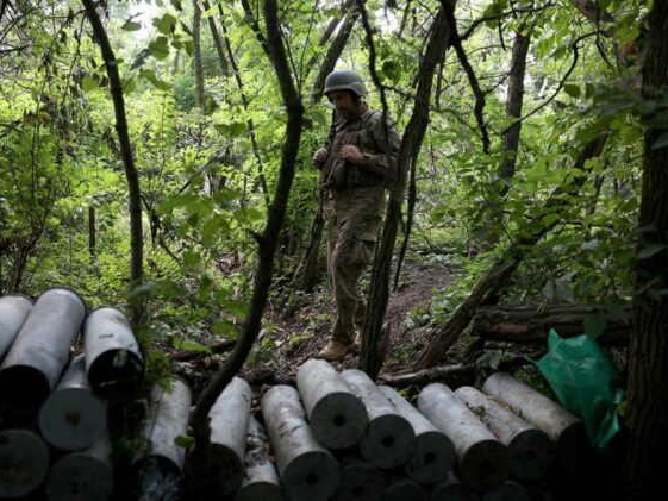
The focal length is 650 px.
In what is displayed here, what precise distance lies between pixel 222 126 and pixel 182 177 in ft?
22.5

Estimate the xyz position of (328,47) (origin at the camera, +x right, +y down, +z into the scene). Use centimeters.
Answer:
(-9, -284, 907)

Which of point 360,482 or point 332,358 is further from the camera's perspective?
point 332,358

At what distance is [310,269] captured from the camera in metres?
9.90

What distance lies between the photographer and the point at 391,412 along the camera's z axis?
3431 mm

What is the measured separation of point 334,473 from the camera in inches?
131

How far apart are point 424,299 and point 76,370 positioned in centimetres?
575

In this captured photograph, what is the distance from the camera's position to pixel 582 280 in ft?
11.8

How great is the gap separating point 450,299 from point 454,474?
140 inches

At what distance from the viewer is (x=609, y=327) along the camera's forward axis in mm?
4064

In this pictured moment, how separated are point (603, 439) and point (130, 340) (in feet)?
8.32

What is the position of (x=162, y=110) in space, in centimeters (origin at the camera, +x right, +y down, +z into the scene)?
(-223, -183, 838)

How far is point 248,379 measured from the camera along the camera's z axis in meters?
4.56

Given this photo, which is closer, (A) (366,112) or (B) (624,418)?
(B) (624,418)

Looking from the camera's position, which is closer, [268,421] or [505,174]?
[268,421]

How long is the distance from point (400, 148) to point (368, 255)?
1.74 metres

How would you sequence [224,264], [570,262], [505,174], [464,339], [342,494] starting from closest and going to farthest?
[342,494] < [570,262] < [464,339] < [505,174] < [224,264]

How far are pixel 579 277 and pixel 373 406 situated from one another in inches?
58.9

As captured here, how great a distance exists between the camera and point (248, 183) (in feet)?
34.5

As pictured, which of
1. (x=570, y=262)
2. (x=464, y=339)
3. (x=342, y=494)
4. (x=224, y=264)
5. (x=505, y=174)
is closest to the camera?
(x=342, y=494)

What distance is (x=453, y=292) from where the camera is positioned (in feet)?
23.2

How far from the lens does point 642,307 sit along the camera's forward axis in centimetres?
324

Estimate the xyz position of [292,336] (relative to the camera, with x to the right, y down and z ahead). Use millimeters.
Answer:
(-514, 1053, 7978)
